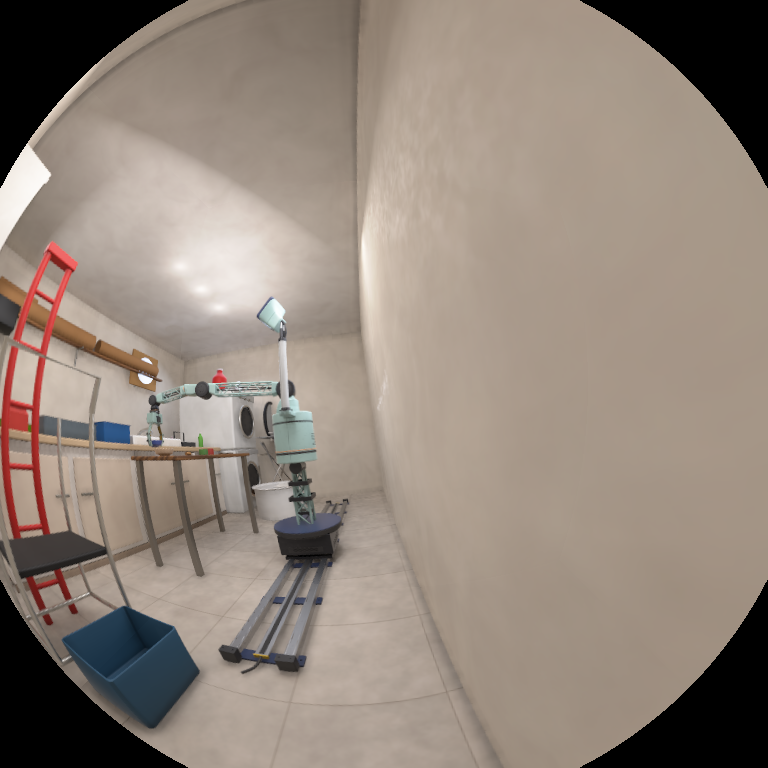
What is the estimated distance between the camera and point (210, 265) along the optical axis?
201.7cm

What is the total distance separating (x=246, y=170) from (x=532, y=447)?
2138 mm

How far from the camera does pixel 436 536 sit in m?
0.60

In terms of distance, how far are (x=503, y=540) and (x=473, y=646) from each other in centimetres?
36.0

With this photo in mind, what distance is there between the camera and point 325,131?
41.85 inches

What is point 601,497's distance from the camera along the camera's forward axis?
11.6 cm

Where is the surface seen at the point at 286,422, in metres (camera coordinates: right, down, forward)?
(-0.639, 0.252, 1.607)

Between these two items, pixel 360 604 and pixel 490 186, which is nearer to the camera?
pixel 490 186

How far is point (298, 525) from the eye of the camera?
1.52m

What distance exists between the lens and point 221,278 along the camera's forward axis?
2.26m

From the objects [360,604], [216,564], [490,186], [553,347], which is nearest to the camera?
[553,347]

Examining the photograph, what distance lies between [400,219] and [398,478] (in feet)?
4.07

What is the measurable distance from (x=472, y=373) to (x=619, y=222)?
0.818 feet

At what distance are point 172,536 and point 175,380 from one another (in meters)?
3.15

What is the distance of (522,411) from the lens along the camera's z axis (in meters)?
0.21

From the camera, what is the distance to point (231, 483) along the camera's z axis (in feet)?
9.16

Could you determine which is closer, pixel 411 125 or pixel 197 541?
pixel 411 125

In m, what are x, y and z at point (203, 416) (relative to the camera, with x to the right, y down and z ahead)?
(-2.476, 0.446, 2.948)

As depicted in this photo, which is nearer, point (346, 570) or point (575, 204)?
point (575, 204)

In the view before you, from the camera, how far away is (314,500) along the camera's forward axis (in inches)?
137.16

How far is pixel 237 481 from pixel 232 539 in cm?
116.4

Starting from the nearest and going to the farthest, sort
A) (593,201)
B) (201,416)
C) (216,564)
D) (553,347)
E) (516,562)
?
(593,201) → (553,347) → (516,562) → (216,564) → (201,416)

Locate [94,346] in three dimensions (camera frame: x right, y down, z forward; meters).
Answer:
(-3.447, -0.447, 1.664)
